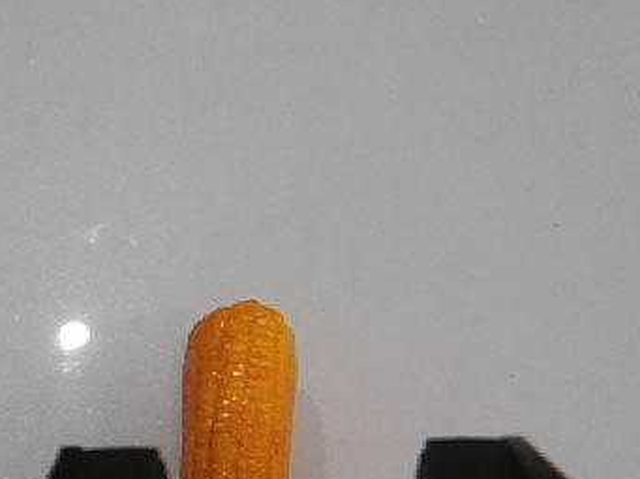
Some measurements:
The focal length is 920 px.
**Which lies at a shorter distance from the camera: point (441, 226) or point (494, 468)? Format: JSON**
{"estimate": "point (494, 468)"}

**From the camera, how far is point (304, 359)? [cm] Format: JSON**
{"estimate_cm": 39.3}

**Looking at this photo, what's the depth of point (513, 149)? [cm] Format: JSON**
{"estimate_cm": 46.7}

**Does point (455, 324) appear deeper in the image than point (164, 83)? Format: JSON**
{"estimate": false}

